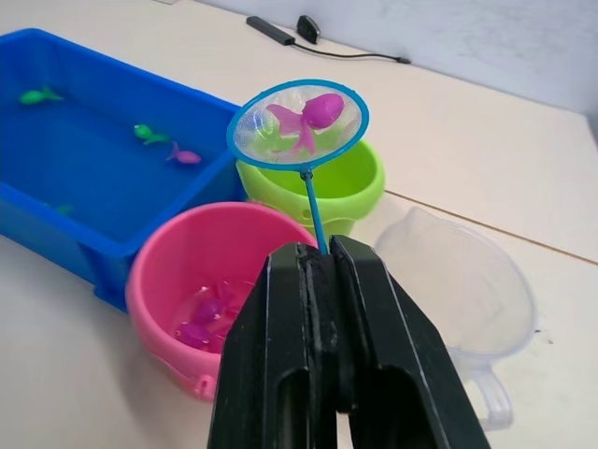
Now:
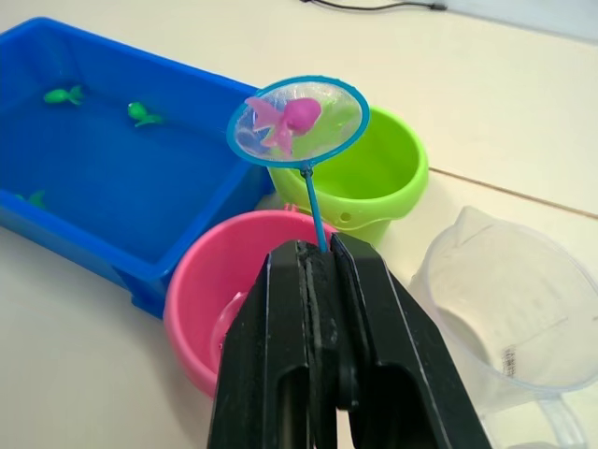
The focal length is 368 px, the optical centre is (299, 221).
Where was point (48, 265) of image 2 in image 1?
[4, 249]
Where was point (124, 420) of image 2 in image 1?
[61, 402]
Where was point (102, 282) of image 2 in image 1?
[58, 268]
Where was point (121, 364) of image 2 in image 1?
[66, 346]
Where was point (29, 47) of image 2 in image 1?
[17, 52]
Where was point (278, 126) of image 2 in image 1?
moved
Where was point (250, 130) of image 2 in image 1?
moved
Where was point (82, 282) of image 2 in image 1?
[37, 267]
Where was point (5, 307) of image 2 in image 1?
out of view
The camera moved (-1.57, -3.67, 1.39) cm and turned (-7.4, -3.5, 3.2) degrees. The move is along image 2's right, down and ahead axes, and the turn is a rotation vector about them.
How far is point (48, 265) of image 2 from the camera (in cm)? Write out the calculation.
Same point in image 1: (4, 249)
Lens distortion: small
With the camera's turn undone = (4, 249) rotated by (7.4, 3.5, -3.2) degrees = (41, 216)
Parallax in y = 216 − 265 = -49 px
Pixels from centre = 216 − 221 = -5 px
Depth = (focal length × move down − pixels from centre × move ahead) / parallax = (368 × (-3.67) − (-5) × 1.39) / (-49) = (-1350.56 − (-6.95)) / (-49) = -1343.61 / (-49) = 27.4 cm
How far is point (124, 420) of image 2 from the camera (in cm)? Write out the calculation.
Same point in image 1: (61, 402)
Lens distortion: small
With the camera's turn undone = (61, 402) rotated by (7.4, 3.5, -3.2) degrees = (111, 352)
Parallax in y = 352 − 420 = -68 px
Pixels from centre = 352 − 221 = 131 px
Depth = (focal length × move down − pixels from centre × move ahead) / parallax = (368 × (-3.67) − 131 × 1.39) / (-68) = (-1350.56 − 182.09) / (-68) = -1532.65 / (-68) = 22.5 cm
